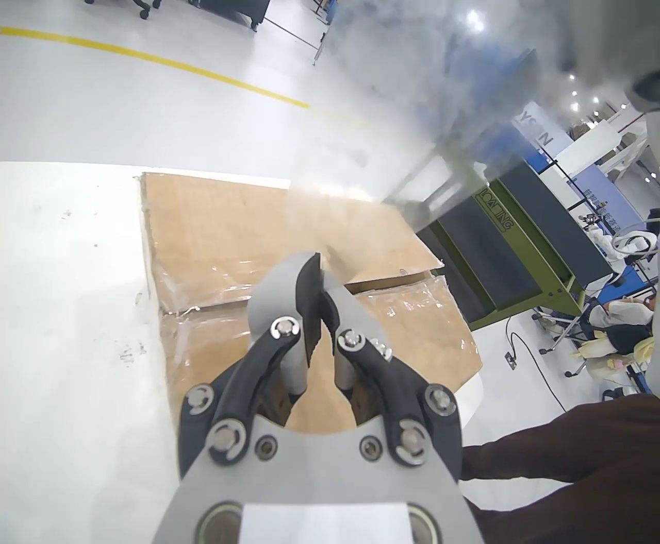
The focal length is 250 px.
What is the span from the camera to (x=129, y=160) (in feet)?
3.519

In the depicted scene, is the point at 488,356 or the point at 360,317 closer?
the point at 360,317

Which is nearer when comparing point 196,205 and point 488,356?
point 196,205

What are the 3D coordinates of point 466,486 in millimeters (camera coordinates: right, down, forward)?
(693, 1003, 1093)

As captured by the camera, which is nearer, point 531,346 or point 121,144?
point 121,144

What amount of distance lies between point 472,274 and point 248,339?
4.150 ft

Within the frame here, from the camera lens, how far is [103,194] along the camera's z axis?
1.019ft

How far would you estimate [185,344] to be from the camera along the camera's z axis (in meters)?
0.139

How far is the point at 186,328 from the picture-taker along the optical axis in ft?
0.472

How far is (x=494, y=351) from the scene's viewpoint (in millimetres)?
1831

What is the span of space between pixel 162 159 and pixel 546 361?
11.178 ft

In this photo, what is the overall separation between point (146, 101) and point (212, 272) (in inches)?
68.79

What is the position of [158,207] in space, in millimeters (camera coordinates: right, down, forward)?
(-118, -49, 174)

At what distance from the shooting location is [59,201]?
279 mm

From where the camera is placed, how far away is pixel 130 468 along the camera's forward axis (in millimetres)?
205

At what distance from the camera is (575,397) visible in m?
2.192

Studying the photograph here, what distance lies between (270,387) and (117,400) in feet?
0.805
